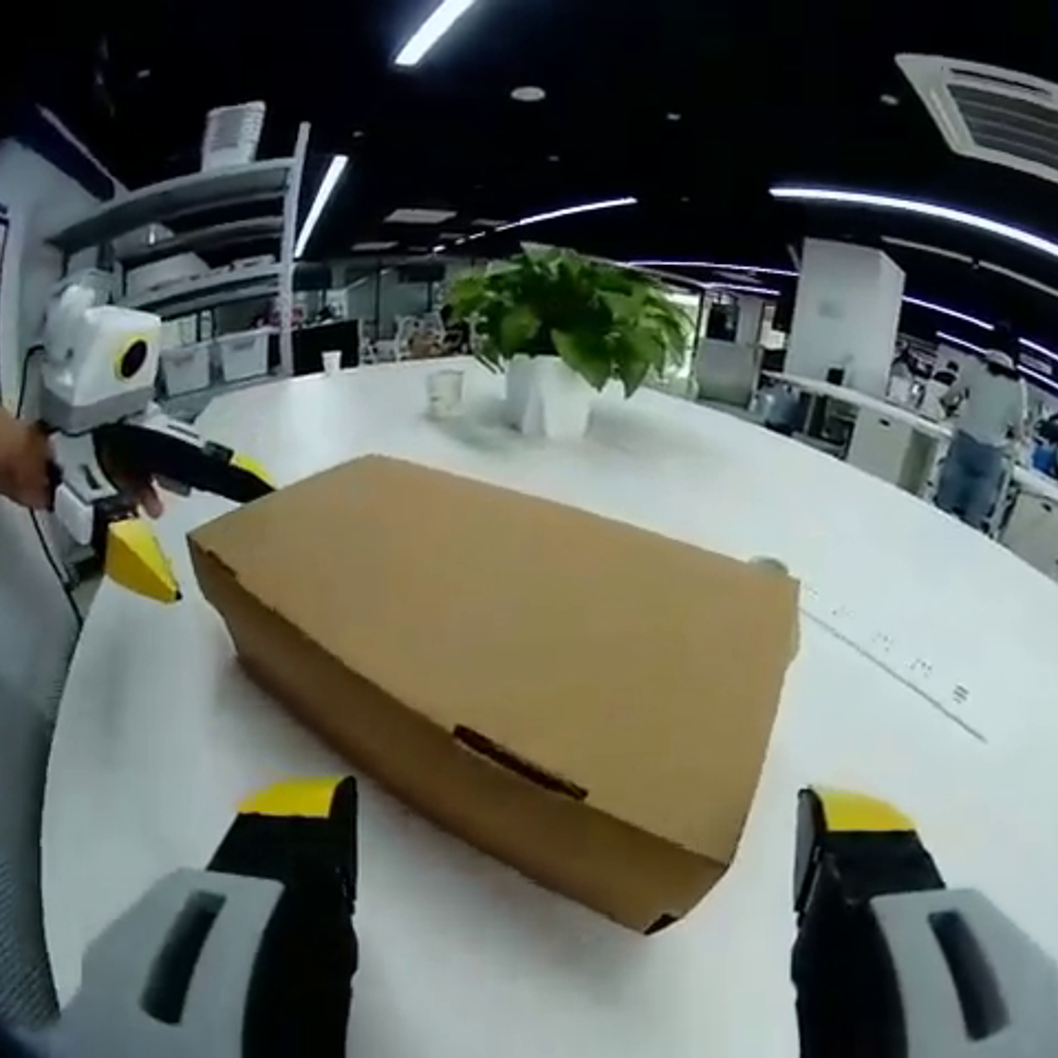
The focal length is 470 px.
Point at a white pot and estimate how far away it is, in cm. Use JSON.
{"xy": [547, 397], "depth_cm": 67.5}
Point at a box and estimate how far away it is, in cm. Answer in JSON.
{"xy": [552, 673], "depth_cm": 13.9}
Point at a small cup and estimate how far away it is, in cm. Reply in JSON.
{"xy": [446, 384], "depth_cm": 74.2}
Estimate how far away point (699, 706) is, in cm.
13.1
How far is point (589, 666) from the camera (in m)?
0.14
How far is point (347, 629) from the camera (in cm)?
15.2
